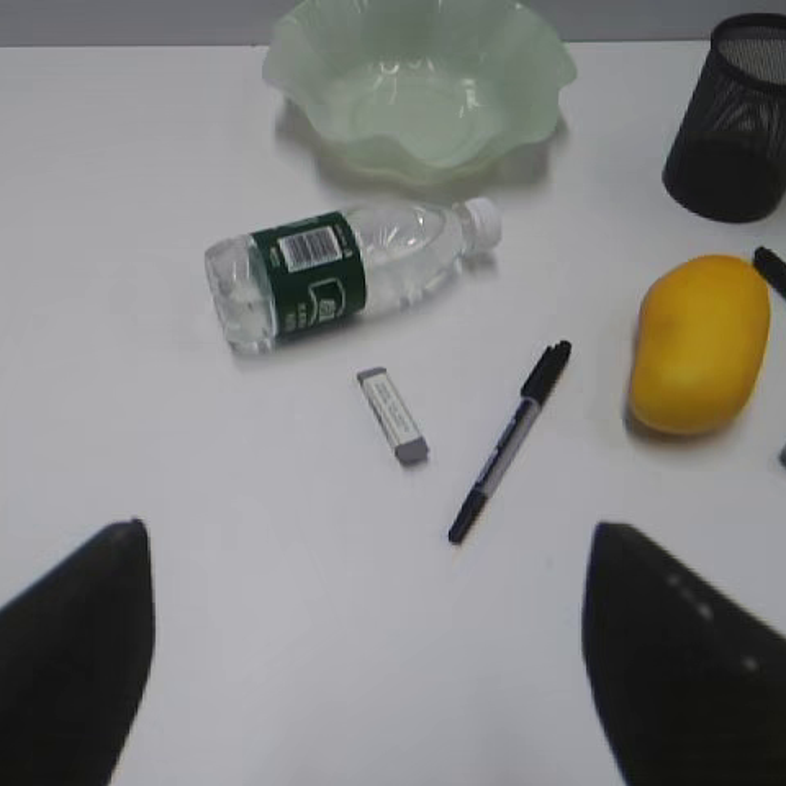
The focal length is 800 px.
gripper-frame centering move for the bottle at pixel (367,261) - right 0.7 centimeters / down 3.4 centimeters
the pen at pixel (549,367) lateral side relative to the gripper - right
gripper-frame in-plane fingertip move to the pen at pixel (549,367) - right 10.7 centimeters / down 8.9 centimeters
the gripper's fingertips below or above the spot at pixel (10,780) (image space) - above
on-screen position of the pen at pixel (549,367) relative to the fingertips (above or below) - above
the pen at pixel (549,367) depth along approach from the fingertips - 31.5 centimeters
